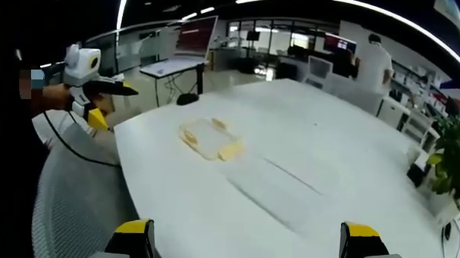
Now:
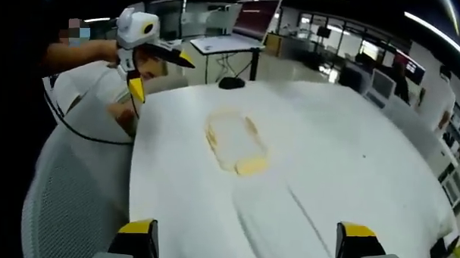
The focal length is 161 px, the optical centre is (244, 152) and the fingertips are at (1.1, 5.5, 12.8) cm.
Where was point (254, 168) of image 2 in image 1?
[234, 152]
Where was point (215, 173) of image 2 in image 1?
[202, 164]
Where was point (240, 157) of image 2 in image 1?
[220, 148]
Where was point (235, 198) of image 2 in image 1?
[227, 176]
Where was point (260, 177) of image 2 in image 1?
[240, 157]
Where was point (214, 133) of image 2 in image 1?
[192, 135]
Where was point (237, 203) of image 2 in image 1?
[230, 179]
